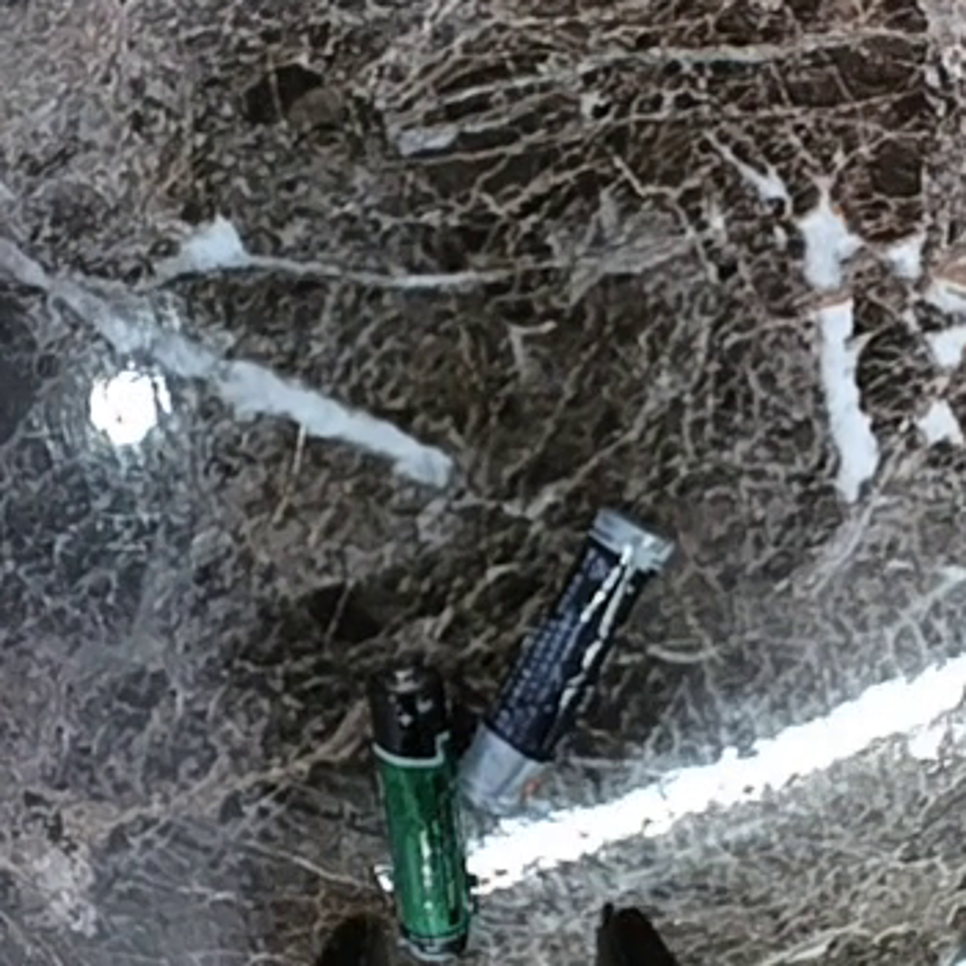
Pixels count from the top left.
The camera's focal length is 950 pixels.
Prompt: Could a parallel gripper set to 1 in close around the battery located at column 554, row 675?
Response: Yes

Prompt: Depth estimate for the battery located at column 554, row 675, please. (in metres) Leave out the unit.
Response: 0.114

